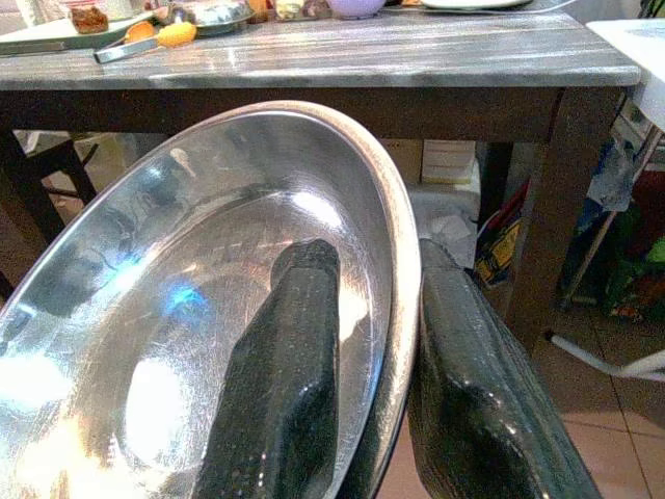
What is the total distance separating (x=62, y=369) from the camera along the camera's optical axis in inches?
6.49

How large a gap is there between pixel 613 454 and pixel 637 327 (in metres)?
0.340

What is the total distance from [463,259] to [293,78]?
1.939 ft

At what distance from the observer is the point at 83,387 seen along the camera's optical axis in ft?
0.530

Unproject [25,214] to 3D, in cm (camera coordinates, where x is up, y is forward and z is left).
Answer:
(6.0, 86.8, 63.8)

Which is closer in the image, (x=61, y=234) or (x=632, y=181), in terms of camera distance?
(x=61, y=234)

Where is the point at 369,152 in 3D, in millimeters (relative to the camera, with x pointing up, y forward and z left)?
(22, 103, -9)

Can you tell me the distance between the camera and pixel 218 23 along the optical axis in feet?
2.502

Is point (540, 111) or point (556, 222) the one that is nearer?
point (540, 111)

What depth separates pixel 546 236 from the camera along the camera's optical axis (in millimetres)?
575

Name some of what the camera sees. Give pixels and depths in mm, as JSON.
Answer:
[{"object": "steel bowl", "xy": [208, 301], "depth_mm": 162}]

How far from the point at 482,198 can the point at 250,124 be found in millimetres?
1082

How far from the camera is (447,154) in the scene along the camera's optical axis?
40.10 inches

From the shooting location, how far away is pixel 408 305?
0.072 metres

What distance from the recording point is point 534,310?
65.4cm

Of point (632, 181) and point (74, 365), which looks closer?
point (74, 365)

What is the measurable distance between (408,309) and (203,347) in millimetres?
102

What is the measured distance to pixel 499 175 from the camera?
3.588ft
